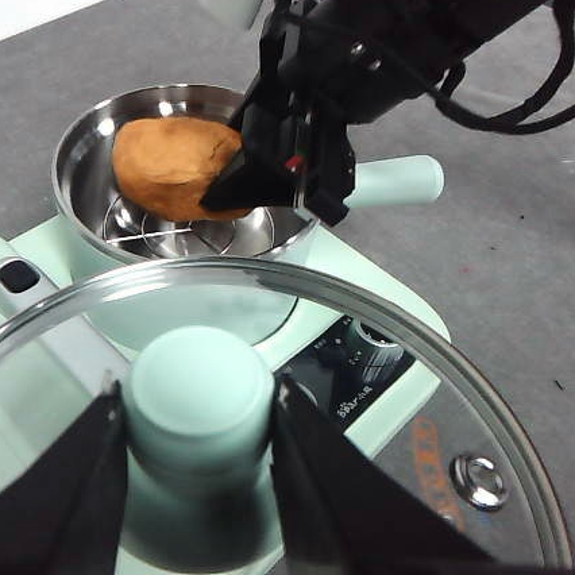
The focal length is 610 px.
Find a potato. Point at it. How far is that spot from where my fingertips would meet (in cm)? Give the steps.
Where the fingertips would meet: at (204, 398), depth ≈ 12.3 cm
Potato: at (168, 168), depth ≈ 34.0 cm
Forward = object depth − fingertip depth = 34.0 − 12.3 = 21.7 cm
Right of the fingertips ≈ -1.8 cm
Down from the fingertips ≈ -7.6 cm
Distance = √(forward² + right² + down²) = √(21.7² + (-1.8)² + (-7.6)²) = 23.1 cm
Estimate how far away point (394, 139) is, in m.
0.597
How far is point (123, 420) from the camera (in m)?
0.105
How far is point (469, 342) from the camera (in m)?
0.443
